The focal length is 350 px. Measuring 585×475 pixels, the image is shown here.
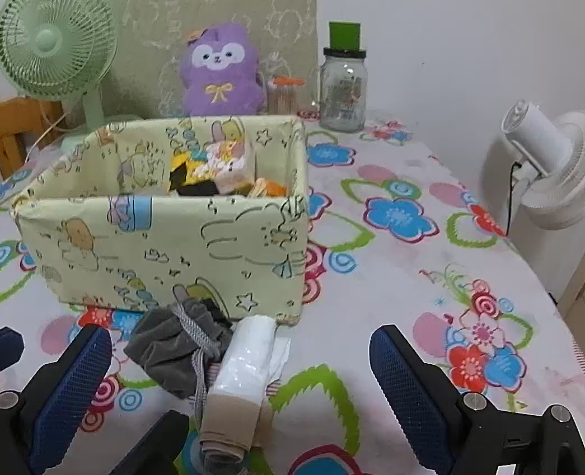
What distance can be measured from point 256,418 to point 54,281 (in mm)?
173

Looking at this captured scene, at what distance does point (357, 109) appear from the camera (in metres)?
0.535

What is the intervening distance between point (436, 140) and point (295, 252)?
26.33 inches

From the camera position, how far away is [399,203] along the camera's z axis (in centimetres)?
36.7

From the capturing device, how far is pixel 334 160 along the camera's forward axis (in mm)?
455

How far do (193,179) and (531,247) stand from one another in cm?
111.8

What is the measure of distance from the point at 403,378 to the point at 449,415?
0.023 metres

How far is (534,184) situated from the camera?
0.609 m

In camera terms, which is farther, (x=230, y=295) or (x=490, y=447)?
(x=230, y=295)

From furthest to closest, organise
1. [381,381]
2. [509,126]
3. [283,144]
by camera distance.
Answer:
[509,126] > [283,144] > [381,381]

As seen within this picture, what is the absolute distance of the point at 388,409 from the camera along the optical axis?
17.9cm

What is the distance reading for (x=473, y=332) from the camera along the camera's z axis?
8.81 inches

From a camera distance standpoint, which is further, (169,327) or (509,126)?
(509,126)

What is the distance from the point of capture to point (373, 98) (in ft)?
2.174

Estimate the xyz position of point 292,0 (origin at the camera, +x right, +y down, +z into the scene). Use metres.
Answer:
(0.017, -0.443, 0.539)

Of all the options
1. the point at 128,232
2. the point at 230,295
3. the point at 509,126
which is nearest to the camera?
the point at 128,232

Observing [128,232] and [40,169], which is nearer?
[128,232]

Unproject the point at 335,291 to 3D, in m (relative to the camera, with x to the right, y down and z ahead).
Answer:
(0.033, 0.040, 0.259)

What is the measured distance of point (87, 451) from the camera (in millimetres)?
140

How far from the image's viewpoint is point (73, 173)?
0.236 meters

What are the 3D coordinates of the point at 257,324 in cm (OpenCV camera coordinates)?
(-2.1, 5.3, 20.5)

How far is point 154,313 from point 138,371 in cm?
4.3

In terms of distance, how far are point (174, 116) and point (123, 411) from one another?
0.616 m
